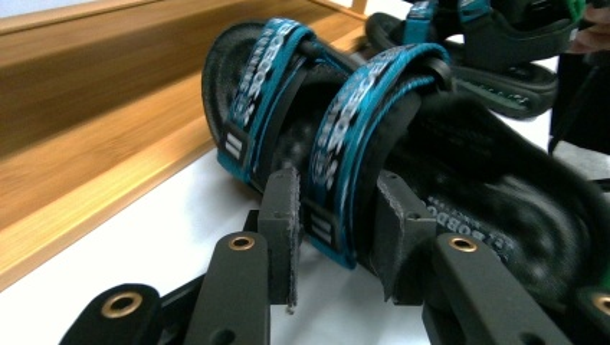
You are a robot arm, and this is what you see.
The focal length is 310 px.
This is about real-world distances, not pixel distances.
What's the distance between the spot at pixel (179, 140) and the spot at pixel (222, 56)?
7.3cm

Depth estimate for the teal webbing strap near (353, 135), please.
8.3cm

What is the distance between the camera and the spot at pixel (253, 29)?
13.7cm

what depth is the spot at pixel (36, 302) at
12.6cm

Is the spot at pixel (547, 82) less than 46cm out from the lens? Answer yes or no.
yes

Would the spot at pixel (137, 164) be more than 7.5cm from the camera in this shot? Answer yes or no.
yes

